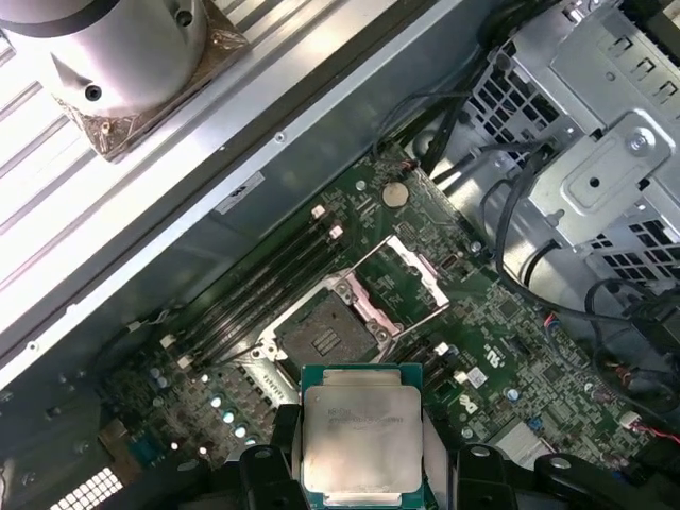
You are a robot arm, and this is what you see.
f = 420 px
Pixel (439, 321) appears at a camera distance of 321 mm.
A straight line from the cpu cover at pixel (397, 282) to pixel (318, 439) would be 186 mm long.
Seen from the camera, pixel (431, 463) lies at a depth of 136 mm.
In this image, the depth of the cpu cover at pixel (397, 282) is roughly 324 mm.
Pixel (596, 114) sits 248 mm from the camera.
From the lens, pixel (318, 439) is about 152 mm away.
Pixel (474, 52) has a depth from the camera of 317 mm.
